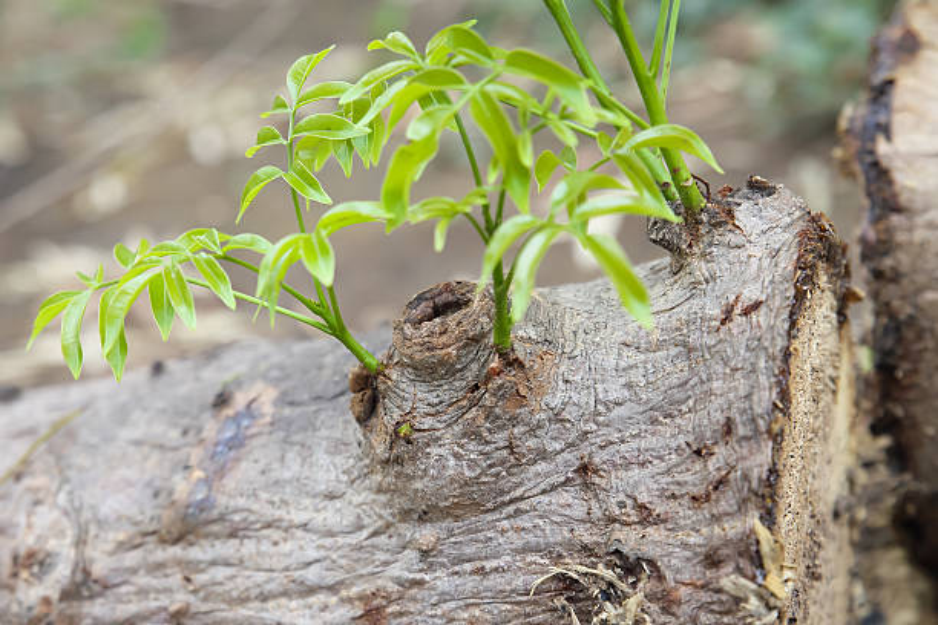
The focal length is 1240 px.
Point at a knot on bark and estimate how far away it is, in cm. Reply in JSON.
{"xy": [432, 363], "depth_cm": 41.3}
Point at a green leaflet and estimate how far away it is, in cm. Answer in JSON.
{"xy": [503, 146], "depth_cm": 33.2}
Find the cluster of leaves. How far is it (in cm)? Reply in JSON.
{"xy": [426, 124], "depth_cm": 33.4}
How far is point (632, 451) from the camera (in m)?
0.405
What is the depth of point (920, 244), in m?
0.528
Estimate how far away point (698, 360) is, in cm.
40.5
